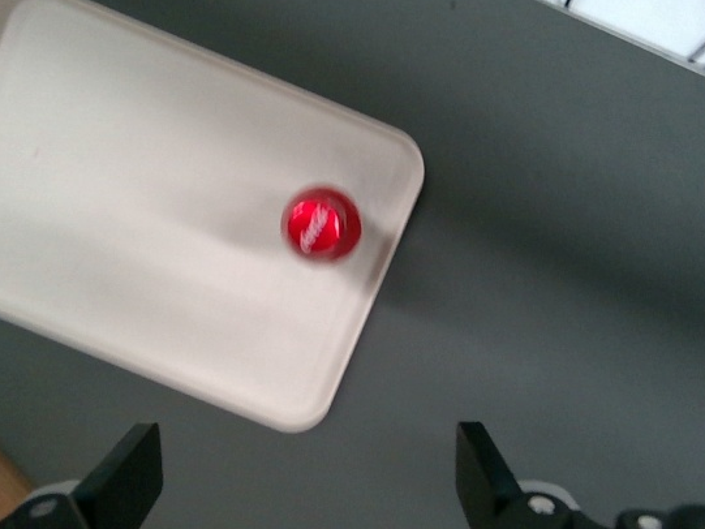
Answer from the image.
1. How far do you reckon point (136, 502) is from the tray at (108, 196)?
A. 7 inches
B. 14 inches
B
2. I'd like the distance from the camera to the tray at (108, 196).
A. 64 inches
B. 16 inches
C. 125 inches
D. 32 inches
B
3. Find the distance between point (136, 502) and the camera.
A. 3 inches
B. 5 inches
B
